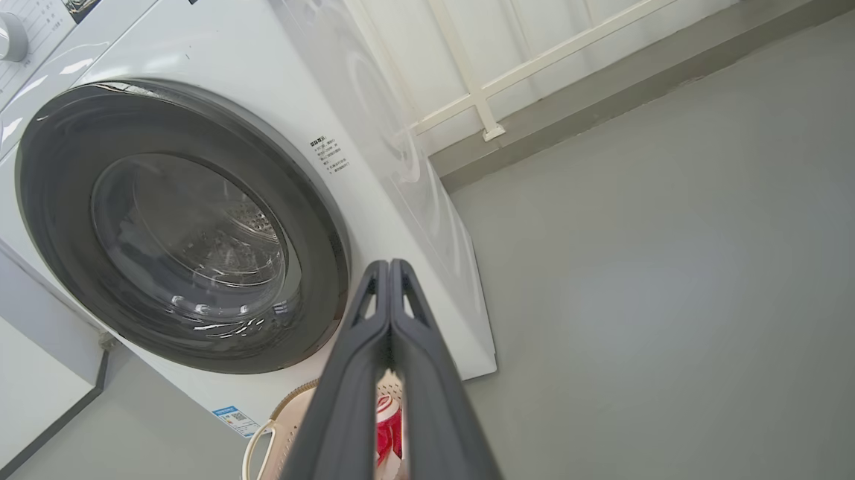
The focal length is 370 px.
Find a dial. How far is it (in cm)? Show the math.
Pixel: (2, 34)
Opposite edges: (3, 12), (3, 59)
Size in pixels = 59 - 12 = 47 px
Physical size ≈ 5.4 cm
Depth = focal length · physical size / size in pixels = 370 · 5.4 / 47 = 42.5 cm
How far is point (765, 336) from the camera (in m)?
0.473
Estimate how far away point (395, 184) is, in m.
0.519
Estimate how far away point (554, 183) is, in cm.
103.0
